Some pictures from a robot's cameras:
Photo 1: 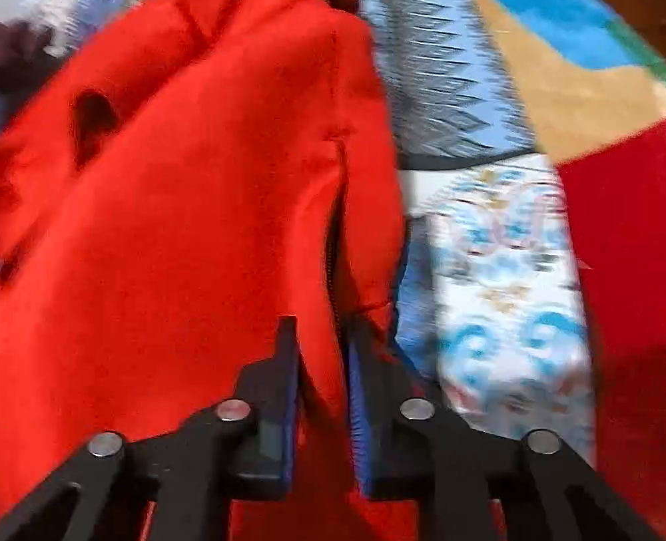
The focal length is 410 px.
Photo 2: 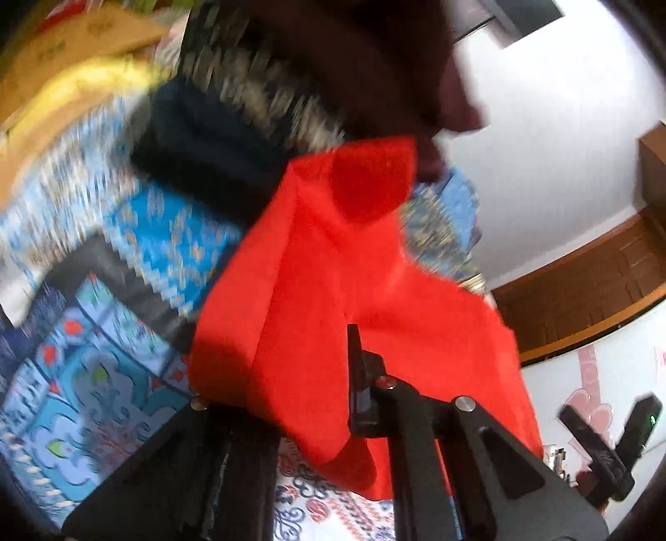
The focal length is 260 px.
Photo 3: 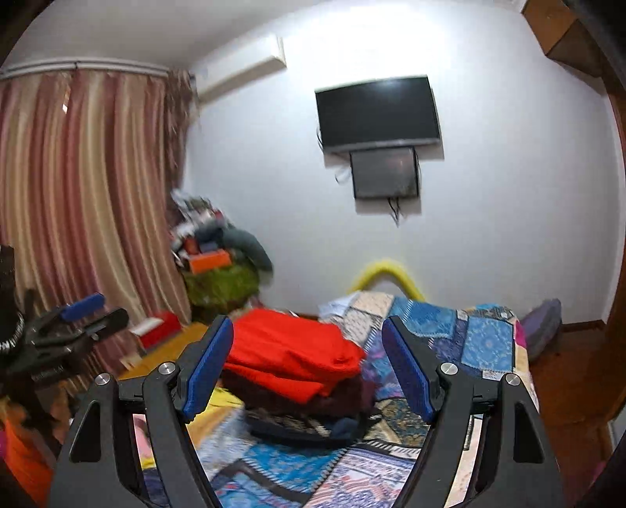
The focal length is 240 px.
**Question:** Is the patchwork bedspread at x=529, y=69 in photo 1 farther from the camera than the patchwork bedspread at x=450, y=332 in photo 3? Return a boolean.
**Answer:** False

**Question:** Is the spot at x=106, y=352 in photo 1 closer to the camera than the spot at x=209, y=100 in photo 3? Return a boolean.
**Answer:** True

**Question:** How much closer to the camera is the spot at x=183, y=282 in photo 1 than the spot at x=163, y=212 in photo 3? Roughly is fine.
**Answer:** 1445 millimeters

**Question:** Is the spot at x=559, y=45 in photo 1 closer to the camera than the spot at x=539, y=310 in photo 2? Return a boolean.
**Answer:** True

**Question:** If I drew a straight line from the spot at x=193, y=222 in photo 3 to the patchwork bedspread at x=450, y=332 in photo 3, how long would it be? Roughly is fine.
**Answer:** Approx. 1673 millimeters

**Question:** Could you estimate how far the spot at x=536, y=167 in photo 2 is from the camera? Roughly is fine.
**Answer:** Approx. 1122 millimeters

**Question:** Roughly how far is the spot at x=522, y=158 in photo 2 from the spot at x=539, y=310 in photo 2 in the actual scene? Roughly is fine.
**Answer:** Approx. 1094 millimeters

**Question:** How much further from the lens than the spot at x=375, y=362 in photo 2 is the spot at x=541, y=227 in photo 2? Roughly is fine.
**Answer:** Approx. 1360 millimeters

